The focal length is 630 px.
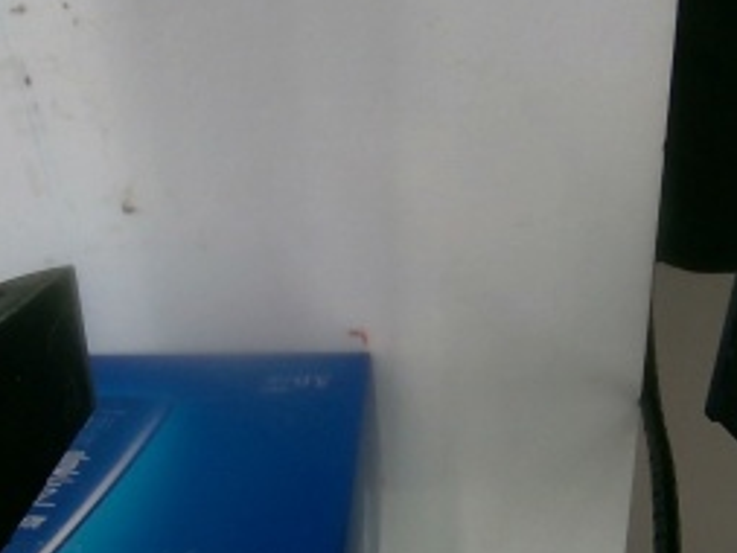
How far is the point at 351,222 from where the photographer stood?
0.312 m

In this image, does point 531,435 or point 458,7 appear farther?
point 531,435

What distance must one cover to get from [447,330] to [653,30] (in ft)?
0.544

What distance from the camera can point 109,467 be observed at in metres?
0.261

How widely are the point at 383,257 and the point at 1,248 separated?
205mm

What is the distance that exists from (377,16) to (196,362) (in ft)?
0.650

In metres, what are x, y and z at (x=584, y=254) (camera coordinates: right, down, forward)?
(0.104, -0.011, 0.312)

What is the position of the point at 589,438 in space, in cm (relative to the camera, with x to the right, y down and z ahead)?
(12.1, 8.9, 35.4)

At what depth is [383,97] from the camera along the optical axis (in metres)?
0.287

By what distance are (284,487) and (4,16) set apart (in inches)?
9.73

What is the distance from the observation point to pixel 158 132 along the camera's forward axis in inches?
11.77

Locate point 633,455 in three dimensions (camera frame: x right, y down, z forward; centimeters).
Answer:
(14.6, 9.9, 35.9)

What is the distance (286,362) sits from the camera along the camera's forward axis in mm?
334

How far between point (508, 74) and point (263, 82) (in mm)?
110

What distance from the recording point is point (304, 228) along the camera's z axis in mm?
314

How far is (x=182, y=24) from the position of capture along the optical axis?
27.9 centimetres

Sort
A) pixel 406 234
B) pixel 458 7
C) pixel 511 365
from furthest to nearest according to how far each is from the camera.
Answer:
pixel 511 365, pixel 406 234, pixel 458 7

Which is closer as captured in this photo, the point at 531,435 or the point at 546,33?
the point at 546,33

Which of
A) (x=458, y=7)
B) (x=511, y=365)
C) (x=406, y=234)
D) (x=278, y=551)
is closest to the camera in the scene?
(x=278, y=551)

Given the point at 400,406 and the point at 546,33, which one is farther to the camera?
the point at 400,406

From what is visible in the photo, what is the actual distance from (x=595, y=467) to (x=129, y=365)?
0.266m

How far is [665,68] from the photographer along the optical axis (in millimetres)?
277

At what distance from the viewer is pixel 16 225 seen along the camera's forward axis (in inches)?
12.72
